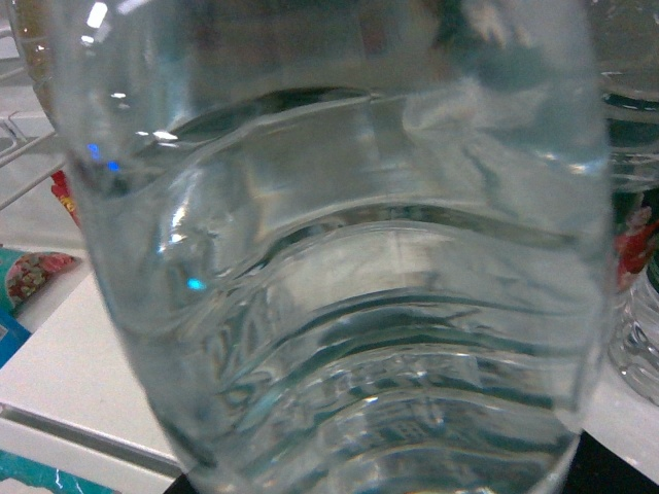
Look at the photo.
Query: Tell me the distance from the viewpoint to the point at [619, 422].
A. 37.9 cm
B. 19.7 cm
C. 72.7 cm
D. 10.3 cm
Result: B
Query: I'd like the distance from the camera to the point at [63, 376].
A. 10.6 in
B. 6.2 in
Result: A
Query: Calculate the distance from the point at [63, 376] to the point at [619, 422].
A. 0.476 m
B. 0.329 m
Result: B
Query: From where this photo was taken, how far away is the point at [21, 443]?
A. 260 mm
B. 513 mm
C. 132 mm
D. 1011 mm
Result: A
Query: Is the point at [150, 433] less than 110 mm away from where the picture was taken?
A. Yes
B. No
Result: B
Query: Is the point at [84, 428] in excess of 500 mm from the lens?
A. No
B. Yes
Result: A
